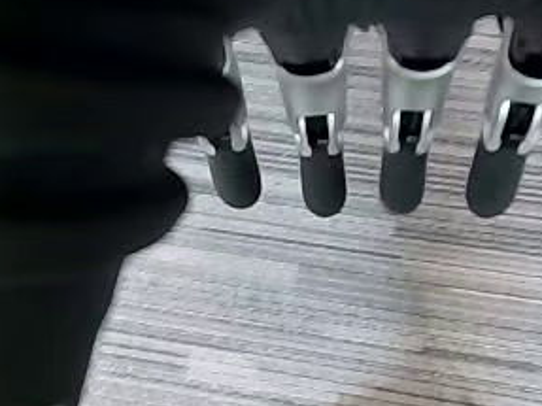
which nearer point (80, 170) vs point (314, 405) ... point (80, 170)
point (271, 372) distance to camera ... 58 centimeters
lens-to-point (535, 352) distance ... 54 centimeters
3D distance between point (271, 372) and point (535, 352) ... 26 centimeters
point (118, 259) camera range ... 8 centimeters
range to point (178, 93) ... 8 centimeters
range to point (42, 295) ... 7 centimeters
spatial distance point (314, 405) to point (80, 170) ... 54 centimeters
